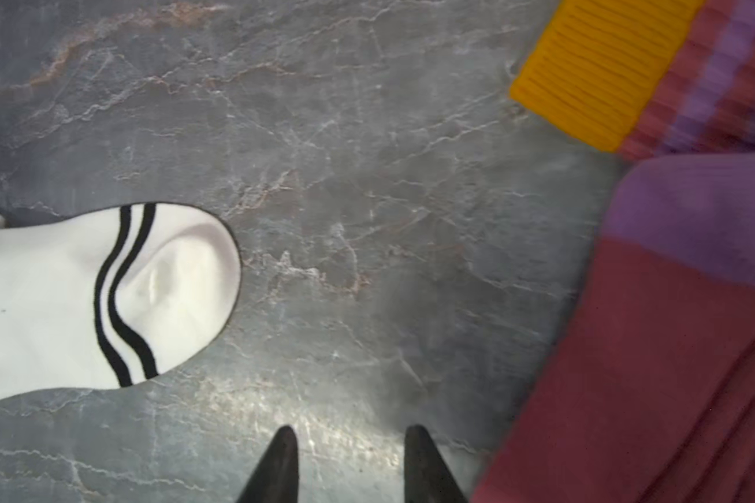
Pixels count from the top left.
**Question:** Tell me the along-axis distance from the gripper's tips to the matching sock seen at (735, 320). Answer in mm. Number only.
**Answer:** 32

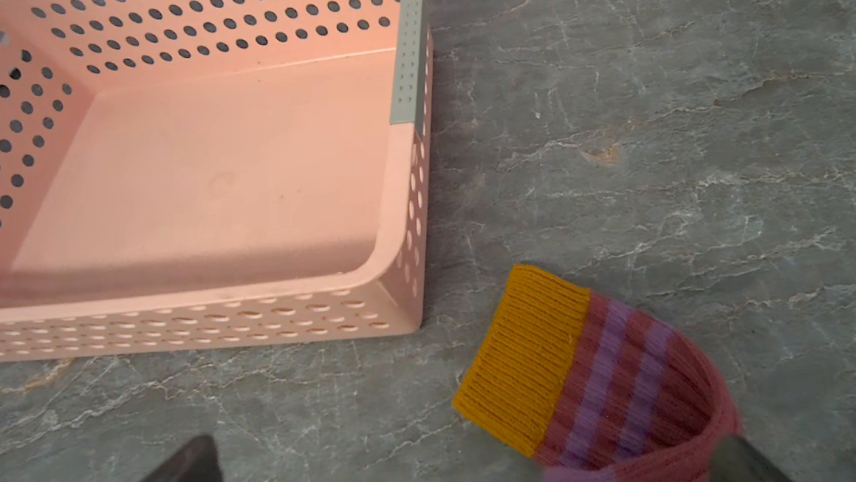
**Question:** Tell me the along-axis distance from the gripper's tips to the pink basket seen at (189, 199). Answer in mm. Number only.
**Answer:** 213

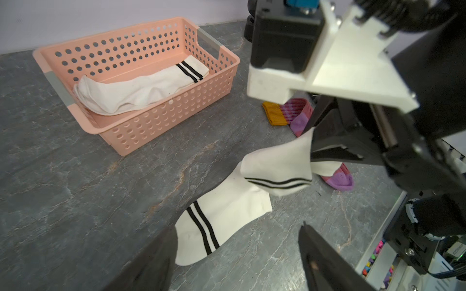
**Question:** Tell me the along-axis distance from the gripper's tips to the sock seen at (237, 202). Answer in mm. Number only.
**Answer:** 141

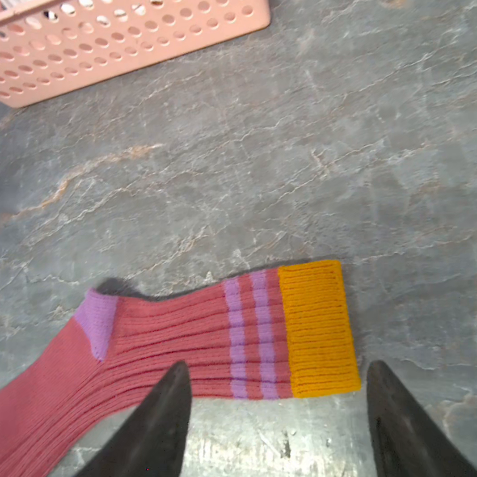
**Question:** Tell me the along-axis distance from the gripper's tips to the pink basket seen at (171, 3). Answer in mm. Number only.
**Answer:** 197

